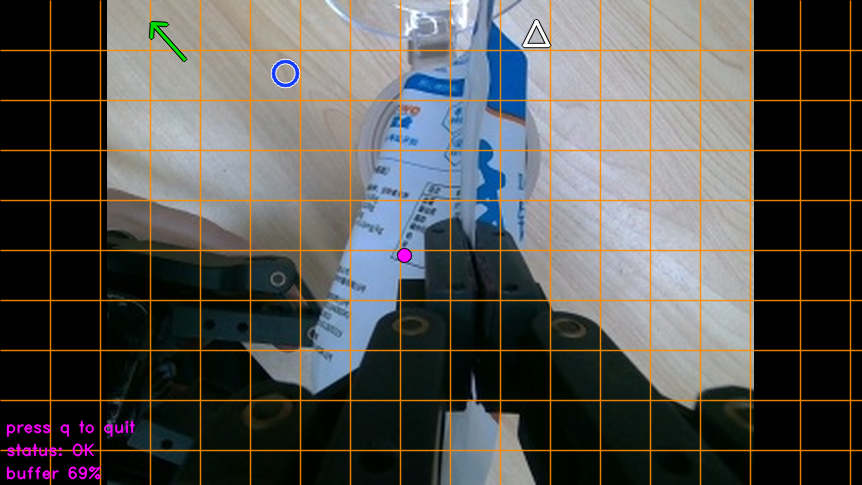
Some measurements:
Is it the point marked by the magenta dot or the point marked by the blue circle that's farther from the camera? The point marked by the blue circle.
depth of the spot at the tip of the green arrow ~276 mm.
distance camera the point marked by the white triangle ~283 mm.
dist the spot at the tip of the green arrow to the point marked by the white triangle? ~245 mm.
